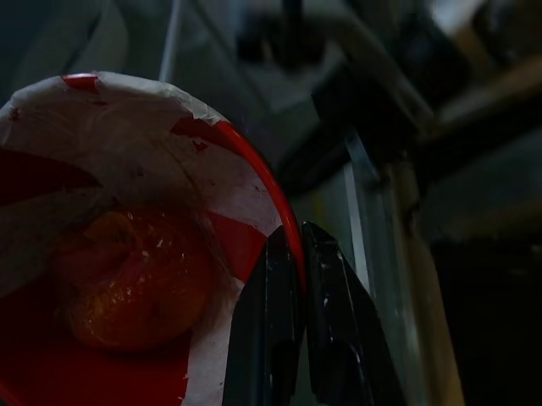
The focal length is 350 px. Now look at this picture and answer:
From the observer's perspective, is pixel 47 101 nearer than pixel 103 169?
Yes

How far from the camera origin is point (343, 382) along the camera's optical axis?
0.066 meters

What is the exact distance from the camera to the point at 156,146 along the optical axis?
0.426ft

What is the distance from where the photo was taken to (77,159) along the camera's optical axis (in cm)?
13.2

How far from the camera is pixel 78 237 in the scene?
13.9 centimetres

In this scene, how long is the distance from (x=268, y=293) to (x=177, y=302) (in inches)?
3.12

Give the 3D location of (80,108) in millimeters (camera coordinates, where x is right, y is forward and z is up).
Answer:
(-57, 100, 27)

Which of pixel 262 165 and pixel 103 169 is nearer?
pixel 262 165

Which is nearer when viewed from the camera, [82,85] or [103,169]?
[82,85]

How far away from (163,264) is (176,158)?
4.1 cm

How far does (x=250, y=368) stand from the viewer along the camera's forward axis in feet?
0.209

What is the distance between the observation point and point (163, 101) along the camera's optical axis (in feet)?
0.299

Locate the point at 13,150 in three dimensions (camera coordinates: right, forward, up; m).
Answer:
(-0.084, 0.109, 0.016)

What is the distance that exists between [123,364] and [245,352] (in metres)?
0.100

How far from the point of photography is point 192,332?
14.9 cm

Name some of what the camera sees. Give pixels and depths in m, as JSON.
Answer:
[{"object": "tomato", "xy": [132, 278], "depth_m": 0.130}]

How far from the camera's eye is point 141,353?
143 millimetres

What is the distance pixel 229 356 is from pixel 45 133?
93 mm
